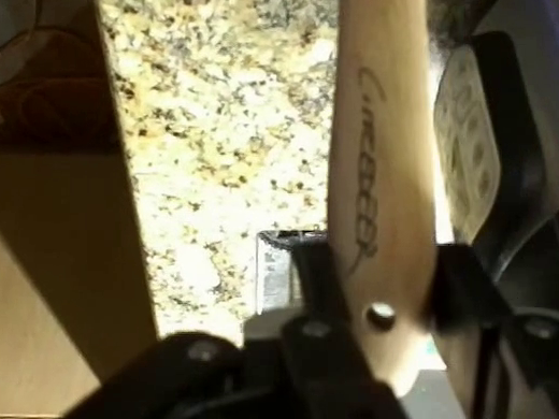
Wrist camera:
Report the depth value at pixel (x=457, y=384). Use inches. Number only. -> 6.0
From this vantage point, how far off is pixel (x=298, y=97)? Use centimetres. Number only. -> 51.3
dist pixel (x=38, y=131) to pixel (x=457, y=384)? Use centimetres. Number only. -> 172.8
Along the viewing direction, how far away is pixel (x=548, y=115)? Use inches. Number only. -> 13.7
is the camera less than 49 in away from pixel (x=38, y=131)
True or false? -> false
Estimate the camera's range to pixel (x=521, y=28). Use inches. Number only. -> 15.0
